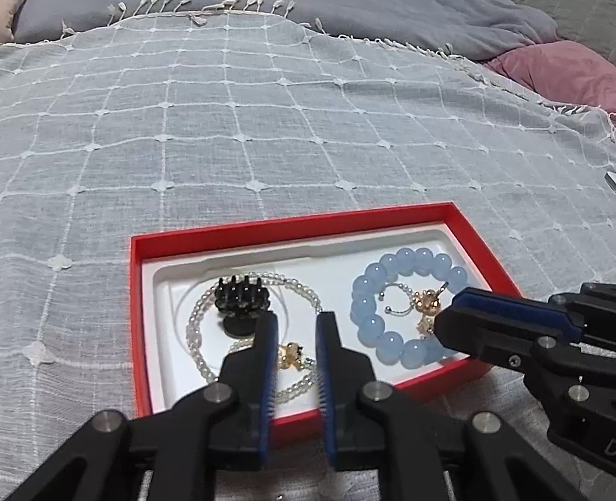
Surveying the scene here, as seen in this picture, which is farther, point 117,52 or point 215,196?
point 117,52

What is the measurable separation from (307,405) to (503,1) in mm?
1290

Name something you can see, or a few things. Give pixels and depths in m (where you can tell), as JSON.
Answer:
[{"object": "shallow red rectangular tray", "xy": [489, 255], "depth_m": 0.179}, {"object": "pale blue round-bead bracelet", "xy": [372, 327]}, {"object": "bed", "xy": [170, 146], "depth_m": 0.284}, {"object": "clear-bead necklace", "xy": [202, 362]}]

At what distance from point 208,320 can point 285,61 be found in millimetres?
454

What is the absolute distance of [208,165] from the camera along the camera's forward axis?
27.3 cm

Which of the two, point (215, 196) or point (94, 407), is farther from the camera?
point (215, 196)

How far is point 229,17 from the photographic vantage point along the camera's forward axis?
56.4cm

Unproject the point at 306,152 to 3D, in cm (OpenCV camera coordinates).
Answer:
(-0.1, -8.7, 31.1)

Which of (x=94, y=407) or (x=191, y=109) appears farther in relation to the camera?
(x=191, y=109)

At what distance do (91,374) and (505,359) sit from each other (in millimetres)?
186

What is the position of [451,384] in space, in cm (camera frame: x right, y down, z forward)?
(7.1, 6.7, 16.0)

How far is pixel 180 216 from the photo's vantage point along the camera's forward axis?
0.231 m

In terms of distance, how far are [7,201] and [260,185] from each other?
8.34 inches

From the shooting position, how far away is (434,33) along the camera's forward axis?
0.711m

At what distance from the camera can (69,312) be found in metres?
0.170

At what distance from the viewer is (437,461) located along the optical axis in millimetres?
56

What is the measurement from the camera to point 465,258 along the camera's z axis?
19.1cm

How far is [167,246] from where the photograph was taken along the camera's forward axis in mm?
154
